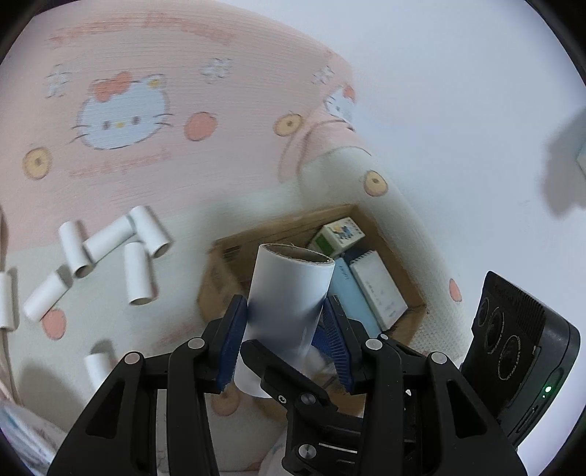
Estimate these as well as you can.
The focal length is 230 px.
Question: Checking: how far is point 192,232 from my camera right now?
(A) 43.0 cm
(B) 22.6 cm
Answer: A

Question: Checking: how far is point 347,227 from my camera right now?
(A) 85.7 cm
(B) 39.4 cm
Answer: B

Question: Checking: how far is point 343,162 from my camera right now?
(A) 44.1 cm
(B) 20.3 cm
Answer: A

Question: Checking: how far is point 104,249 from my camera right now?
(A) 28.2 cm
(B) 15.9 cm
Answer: A

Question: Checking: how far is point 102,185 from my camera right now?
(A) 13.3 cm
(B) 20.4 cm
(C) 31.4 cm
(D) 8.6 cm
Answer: C

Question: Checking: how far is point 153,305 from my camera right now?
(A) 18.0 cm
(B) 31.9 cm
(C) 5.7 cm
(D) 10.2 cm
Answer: B

